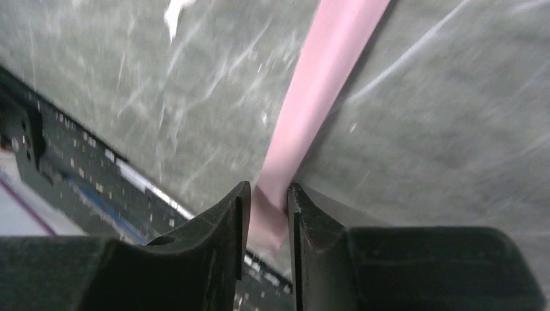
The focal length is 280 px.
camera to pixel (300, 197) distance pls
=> Roughly 116 mm
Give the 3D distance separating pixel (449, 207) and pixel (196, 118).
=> Roughly 139 mm
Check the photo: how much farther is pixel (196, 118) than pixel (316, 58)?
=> Roughly 48 mm
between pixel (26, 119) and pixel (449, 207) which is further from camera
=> Pixel (26, 119)
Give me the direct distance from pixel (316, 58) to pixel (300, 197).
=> Roughly 59 mm
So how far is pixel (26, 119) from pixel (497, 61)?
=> Roughly 338 mm
